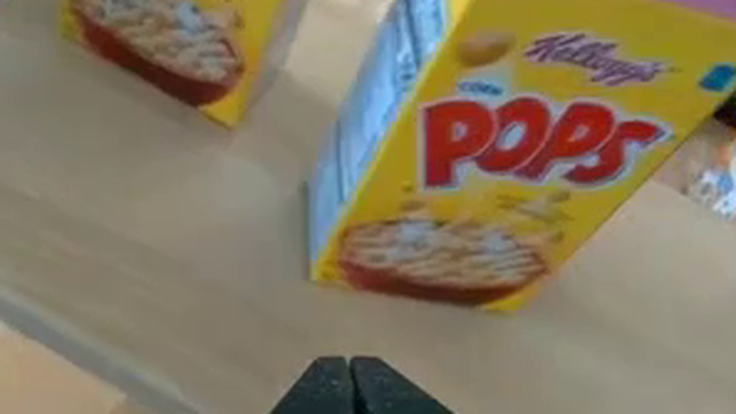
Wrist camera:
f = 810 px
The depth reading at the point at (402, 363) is 9.6 inches.
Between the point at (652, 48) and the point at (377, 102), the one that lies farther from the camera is the point at (377, 102).
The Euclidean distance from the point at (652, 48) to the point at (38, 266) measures 6.5 inches.
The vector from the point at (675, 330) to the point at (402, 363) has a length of 4.5 inches.
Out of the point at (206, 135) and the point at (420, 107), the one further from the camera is the point at (206, 135).
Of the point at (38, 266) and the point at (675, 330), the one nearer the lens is the point at (38, 266).
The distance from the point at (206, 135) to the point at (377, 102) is 3.3 inches.
